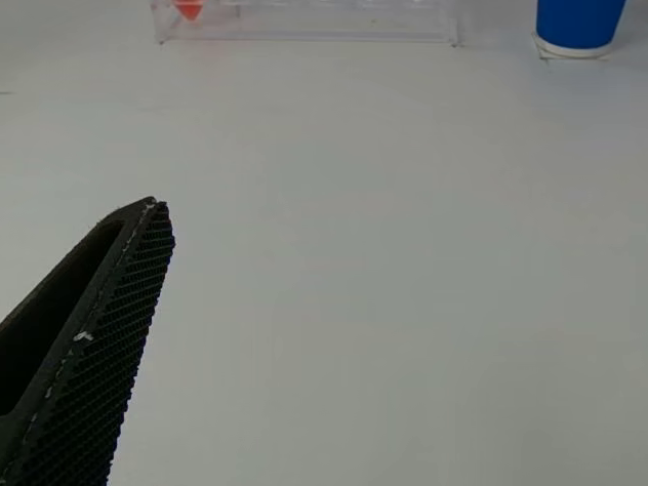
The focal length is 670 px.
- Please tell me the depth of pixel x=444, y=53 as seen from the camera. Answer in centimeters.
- It's about 50.1 centimeters away.
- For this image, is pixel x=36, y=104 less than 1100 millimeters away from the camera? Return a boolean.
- true
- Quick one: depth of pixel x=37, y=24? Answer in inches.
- Looks like 22.4 inches.
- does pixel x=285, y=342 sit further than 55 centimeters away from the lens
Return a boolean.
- false
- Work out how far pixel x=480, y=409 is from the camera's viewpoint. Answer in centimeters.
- It's roughly 25.5 centimeters from the lens.
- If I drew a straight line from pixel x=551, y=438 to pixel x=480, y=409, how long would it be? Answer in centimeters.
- Roughly 2.8 centimeters in a straight line.
